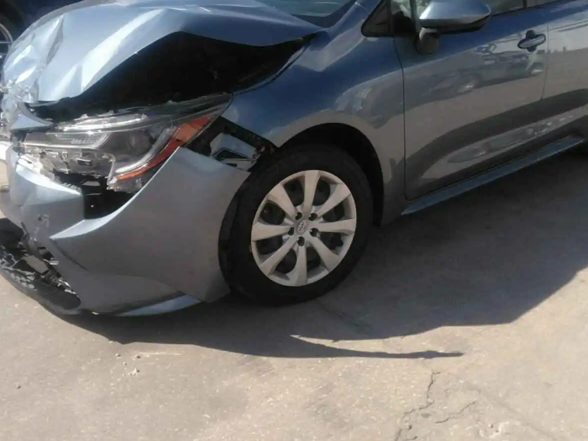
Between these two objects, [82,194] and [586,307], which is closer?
[82,194]

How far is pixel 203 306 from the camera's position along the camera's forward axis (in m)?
3.41

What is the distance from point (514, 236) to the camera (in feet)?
13.7

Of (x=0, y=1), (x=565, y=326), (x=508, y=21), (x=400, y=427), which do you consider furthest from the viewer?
(x=0, y=1)

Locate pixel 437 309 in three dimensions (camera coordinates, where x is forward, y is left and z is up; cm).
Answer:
(342, -64, -40)

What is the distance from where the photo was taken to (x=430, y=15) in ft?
11.2

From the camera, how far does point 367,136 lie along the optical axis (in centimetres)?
338

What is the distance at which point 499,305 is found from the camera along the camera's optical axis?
344cm

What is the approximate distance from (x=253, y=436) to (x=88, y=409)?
605 mm

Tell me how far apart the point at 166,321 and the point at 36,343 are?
0.53m

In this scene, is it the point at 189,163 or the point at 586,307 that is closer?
the point at 189,163

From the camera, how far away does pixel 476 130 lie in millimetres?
3936

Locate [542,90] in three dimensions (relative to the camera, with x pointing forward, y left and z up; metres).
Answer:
(4.30, -1.41, 0.74)

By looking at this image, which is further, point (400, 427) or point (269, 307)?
point (269, 307)

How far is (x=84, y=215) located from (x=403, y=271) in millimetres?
1622

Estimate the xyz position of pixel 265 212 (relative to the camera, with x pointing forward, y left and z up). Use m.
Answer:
(3.14, 0.12, 0.03)

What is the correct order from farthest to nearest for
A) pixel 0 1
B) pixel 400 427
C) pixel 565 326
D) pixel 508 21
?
1. pixel 0 1
2. pixel 508 21
3. pixel 565 326
4. pixel 400 427

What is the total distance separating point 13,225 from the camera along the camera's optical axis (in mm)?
3489

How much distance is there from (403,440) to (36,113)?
1905 mm

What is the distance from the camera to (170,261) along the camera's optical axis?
2.94 metres

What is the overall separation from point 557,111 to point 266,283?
2311 mm

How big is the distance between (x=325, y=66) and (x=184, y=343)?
1293 millimetres

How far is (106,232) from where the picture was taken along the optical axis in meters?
2.82
